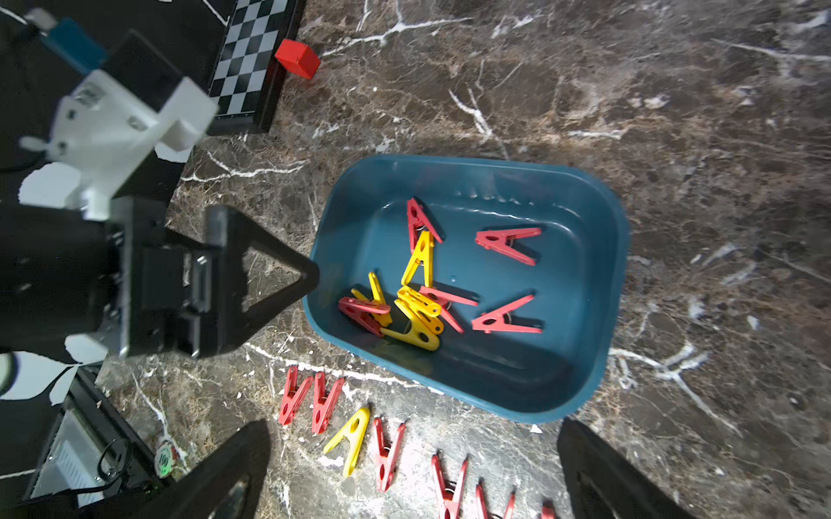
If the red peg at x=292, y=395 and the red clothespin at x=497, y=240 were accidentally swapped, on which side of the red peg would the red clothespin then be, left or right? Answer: left
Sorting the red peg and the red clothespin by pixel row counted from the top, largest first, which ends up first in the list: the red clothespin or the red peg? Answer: the red peg
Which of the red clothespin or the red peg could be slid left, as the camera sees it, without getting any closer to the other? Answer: the red peg
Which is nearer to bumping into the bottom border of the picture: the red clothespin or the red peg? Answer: the red peg
